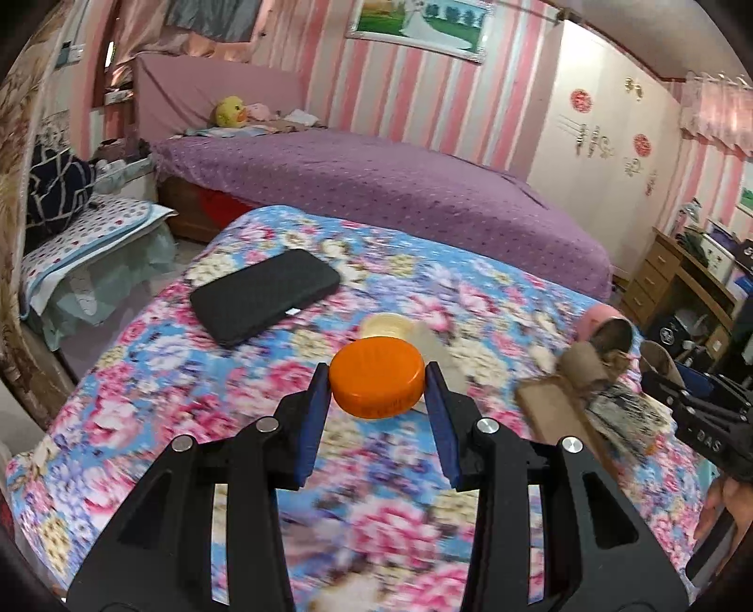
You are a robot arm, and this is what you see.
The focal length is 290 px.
Prompt: which is wider irl, the orange lid at <375, 374> or the black phone at <244, 302>?
Response: the black phone

Prompt: Measured from the orange lid at <375, 374>, is the bed cover at <419, 192> up or down in the camera frame?
Response: up

Prompt: The bed cover at <419, 192> is the destination. Which way should the black phone at <244, 302> be pushed: left or right?
Response: right

Prompt: Which way, up or down in the image, would the bed cover at <419, 192> have to slide to end up at the black phone at <244, 302>?
Response: down

Prompt: Is the orange lid at <375, 374> sitting left or right of the black phone at <244, 302> in the photo?
Response: right

Prompt: Tell me whether the bed cover at <419, 192> has to head closer to the camera or farther from the camera to reach the orange lid at <375, 374>.
Response: closer

Prompt: Is the bed cover at <419, 192> a place that the black phone at <244, 302> reaches by moving closer to the camera or farther from the camera?
Response: farther

